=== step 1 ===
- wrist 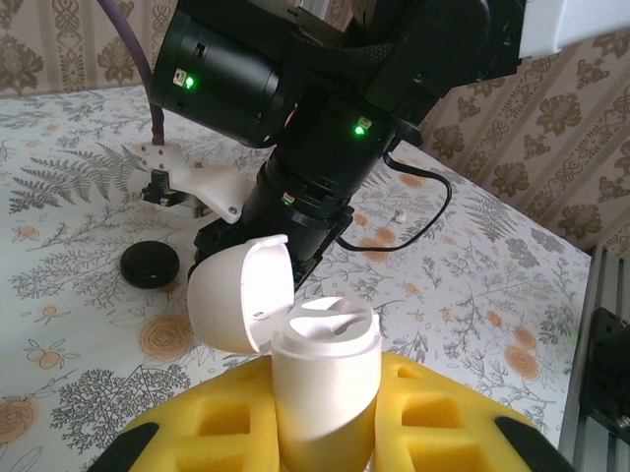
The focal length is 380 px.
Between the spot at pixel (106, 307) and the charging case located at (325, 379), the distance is 30 cm.
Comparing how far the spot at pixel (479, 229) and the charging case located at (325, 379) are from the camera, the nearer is the charging case located at (325, 379).
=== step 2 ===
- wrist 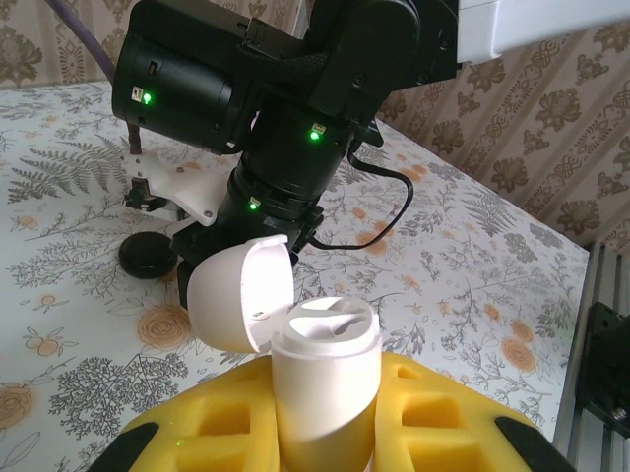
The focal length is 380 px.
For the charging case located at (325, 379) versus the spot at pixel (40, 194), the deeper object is the spot at pixel (40, 194).
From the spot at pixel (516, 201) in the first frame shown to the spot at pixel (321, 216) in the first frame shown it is 64 cm.
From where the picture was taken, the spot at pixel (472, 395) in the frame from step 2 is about 7 cm away.
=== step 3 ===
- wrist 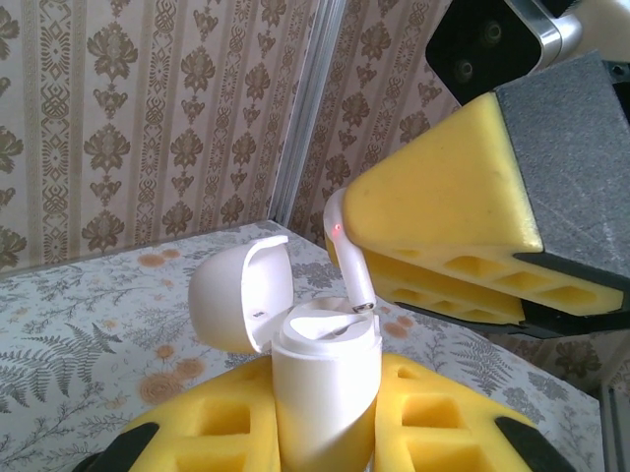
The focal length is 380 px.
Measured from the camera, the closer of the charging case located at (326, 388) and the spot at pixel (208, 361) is the charging case located at (326, 388).
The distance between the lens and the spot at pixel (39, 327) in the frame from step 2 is 28 cm.
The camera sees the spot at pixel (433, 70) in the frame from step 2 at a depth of 18 cm.
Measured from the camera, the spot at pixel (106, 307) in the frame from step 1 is 31 cm away.
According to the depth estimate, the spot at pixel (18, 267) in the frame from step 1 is 31 cm from the camera.
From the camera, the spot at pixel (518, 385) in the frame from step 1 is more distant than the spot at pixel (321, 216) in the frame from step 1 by 16 cm.
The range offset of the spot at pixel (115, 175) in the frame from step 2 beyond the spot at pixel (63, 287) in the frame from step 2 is 11 cm.
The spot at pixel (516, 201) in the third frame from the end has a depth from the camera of 74 cm.
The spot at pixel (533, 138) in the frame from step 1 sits 68 cm from the camera.
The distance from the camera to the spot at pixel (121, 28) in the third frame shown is 51 cm.
